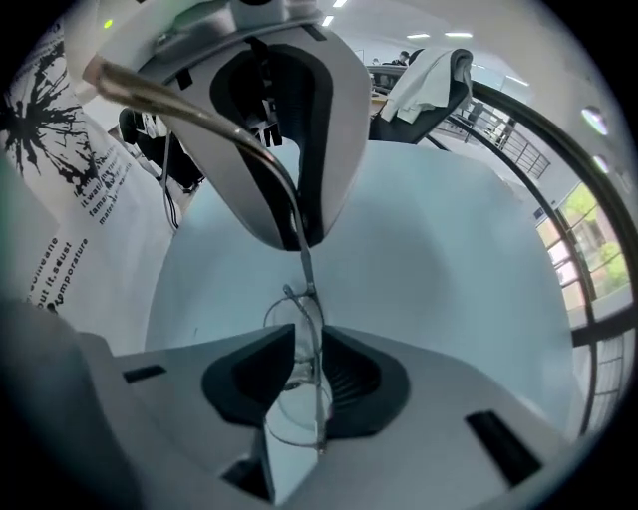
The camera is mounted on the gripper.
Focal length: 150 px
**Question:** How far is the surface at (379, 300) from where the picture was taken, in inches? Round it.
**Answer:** Roughly 5 in

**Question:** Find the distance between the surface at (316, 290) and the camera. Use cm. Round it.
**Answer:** Roughly 15 cm

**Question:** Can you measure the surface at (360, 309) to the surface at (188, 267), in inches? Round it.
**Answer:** Roughly 9 in

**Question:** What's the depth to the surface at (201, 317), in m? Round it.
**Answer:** Roughly 0.14 m

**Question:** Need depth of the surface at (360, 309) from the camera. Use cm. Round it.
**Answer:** Roughly 13 cm

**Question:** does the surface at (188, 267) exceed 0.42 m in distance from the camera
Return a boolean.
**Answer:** False

